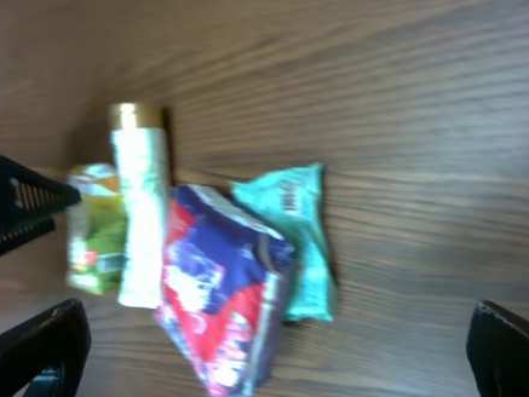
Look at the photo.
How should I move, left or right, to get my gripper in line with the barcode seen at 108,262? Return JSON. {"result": "left"}
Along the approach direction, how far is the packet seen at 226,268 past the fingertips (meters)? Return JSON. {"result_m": 0.144}
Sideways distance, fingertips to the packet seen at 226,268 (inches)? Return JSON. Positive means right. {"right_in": -1.3}
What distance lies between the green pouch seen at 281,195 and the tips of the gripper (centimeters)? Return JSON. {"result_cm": 22.6}
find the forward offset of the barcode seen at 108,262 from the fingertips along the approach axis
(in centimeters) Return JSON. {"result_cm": 26.7}
